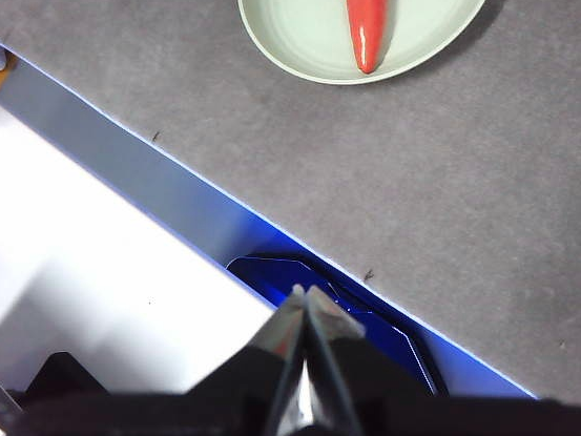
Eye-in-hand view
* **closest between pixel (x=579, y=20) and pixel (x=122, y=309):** pixel (x=579, y=20)
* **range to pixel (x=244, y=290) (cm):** 36.9
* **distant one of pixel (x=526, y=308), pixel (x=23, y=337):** pixel (x=23, y=337)
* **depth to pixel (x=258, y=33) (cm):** 38.8
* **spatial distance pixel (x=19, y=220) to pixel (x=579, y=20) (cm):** 48.4
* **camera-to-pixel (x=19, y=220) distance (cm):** 44.5
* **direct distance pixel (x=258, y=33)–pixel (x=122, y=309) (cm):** 25.2
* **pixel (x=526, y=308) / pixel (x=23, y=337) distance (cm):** 40.1
